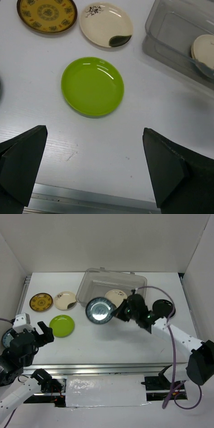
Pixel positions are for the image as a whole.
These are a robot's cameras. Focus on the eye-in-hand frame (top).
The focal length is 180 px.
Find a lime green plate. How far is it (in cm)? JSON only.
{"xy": [92, 85], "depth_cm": 43.3}
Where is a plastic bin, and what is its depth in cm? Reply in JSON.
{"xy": [169, 32], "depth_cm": 54.9}
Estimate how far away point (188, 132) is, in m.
0.46
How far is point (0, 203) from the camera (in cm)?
8.4
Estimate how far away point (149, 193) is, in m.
0.39
